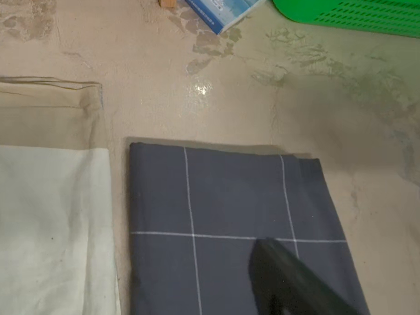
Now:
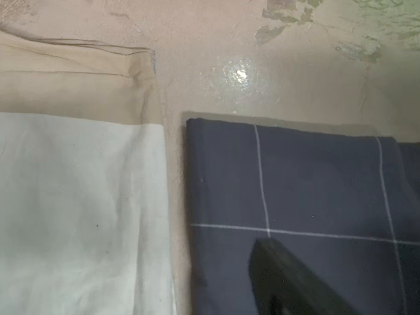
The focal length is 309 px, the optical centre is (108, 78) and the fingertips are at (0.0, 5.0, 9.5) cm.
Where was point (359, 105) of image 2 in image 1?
[270, 123]
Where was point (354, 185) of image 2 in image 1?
[263, 194]
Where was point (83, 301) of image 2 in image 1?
[40, 304]
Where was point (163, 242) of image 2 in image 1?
[107, 248]
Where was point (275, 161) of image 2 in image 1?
[201, 177]
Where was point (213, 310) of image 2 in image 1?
[145, 303]
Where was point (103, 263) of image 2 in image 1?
[57, 270]
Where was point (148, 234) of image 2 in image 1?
[95, 242]
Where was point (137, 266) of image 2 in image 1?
[85, 270]
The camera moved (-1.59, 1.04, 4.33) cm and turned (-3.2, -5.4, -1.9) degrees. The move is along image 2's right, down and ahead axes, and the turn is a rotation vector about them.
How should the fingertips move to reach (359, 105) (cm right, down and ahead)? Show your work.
In image 1: (270, 123)
Lens distortion: small
Corrected for the turn = (270, 123) rotated by (3.2, 5.4, 1.9) degrees = (306, 114)
Disparity in x = 306 - 359 = -53 px
Pixels from centre = 306 - 108 = 198 px
Depth = (focal length * move right - pixels from centre * move ahead) / disparity = (309 * (-1.59) - 198 * 4.33) / (-53) = (-491.31 - 857.34) / (-53) = -1348.65 / (-53) = 25.4 cm
Right of the camera: about 20.8 cm
Down from the camera: about 2.2 cm
Offset = (right, down, depth) - fingertips = (20.8, 2.2, 25.4) - (0.0, 5.0, 9.5) = (20.8, -2.8, 15.9) cm
Is that point where the fingertips would close? no
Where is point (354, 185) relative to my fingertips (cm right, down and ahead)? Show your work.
In image 1: (263, 194)
Lens distortion: small
Corrected for the turn = (263, 194) rotated by (3.2, 5.4, 1.9) degrees = (294, 186)
Disparity in x = 294 - 354 = -60 px
Pixels from centre = 294 - 108 = 186 px
Depth = (focal length * move right - pixels from centre * move ahead) / disparity = (309 * (-1.59) - 186 * 4.33) / (-60) = (-491.31 - 805.38) / (-60) = -1296.69 / (-60) = 21.6 cm
Right of the camera: about 17.3 cm
Down from the camera: about 7.1 cm
Offset = (right, down, depth) - fingertips = (17.3, 7.1, 21.6) - (0.0, 5.0, 9.5) = (17.3, 2.1, 12.1) cm
Is that point where the fingertips would close? no
